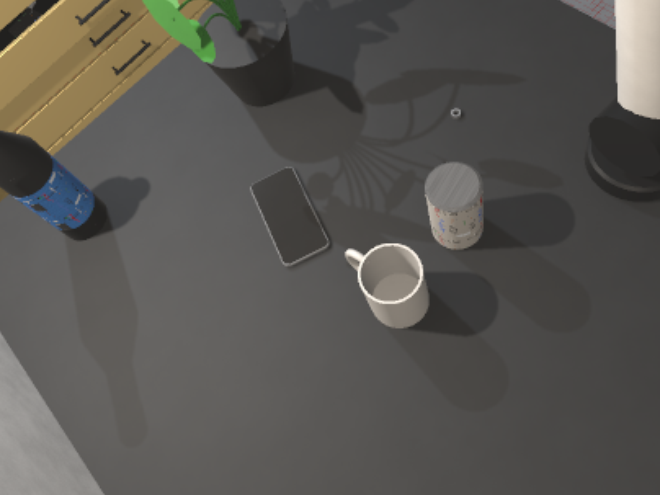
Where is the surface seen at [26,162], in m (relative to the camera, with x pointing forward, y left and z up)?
(0.835, 0.390, 0.109)

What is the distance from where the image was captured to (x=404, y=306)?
2.561 feet

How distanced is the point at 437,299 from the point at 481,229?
105 millimetres

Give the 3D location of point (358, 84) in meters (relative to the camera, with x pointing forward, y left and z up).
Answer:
(1.013, -0.044, 0.250)

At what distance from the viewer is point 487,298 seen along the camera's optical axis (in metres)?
0.848

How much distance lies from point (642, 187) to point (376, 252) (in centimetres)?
33.2

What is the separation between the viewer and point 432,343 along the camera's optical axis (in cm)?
84.0

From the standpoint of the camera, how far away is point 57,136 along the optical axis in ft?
6.335

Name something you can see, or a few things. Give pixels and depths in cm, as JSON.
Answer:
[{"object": "mug", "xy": [391, 283], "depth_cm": 87.6}, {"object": "can", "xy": [454, 205], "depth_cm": 77.2}, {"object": "bottle", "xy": [30, 175], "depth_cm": 84.4}, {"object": "phone", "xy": [289, 216], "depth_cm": 94.0}]

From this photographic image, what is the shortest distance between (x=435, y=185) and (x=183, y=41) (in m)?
0.353

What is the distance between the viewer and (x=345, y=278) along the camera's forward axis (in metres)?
0.896

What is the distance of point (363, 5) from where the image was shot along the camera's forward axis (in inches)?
42.15

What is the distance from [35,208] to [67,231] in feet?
0.261

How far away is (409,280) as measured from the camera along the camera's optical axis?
2.865ft

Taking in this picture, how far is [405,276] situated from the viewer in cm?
87.6
